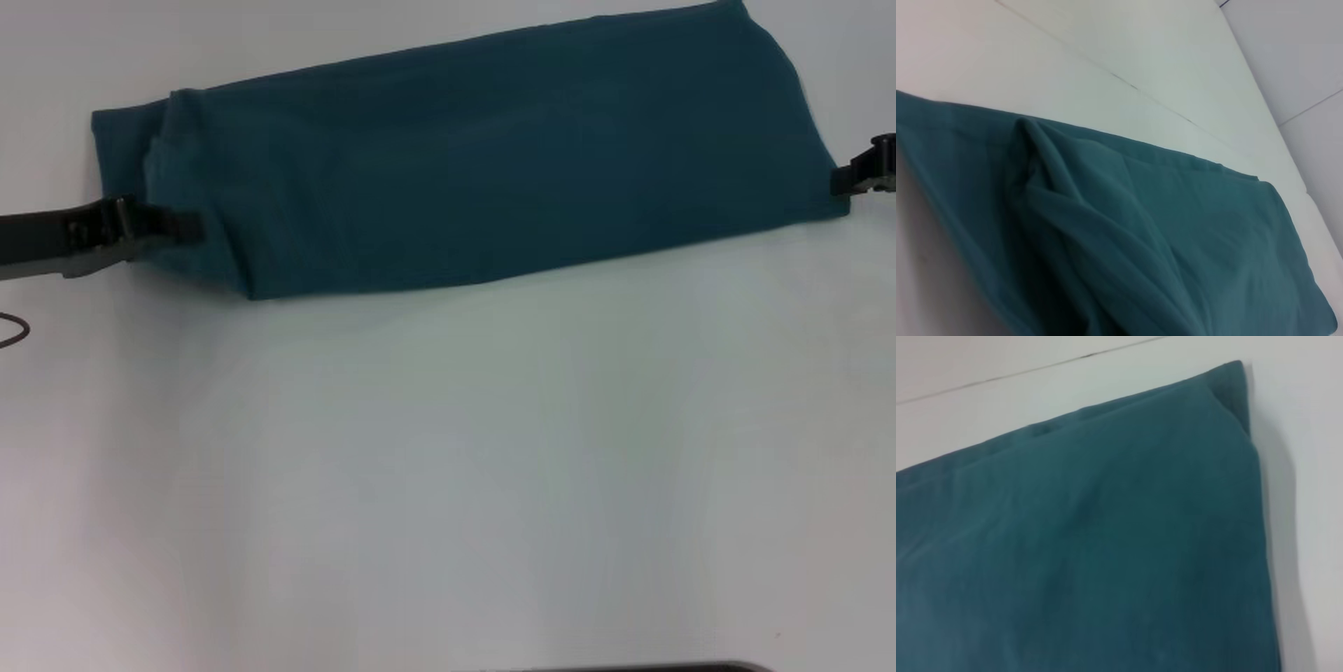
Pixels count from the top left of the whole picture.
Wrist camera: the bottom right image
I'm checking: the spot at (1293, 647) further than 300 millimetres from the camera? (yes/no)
No
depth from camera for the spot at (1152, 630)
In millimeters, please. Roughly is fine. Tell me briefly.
241 millimetres, roughly.
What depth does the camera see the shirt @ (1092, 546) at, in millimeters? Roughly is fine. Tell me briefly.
Looks like 279 millimetres.
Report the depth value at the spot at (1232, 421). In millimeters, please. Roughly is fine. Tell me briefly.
Roughly 276 millimetres from the viewpoint.
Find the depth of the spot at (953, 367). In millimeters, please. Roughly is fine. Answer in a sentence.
It's about 498 millimetres away.
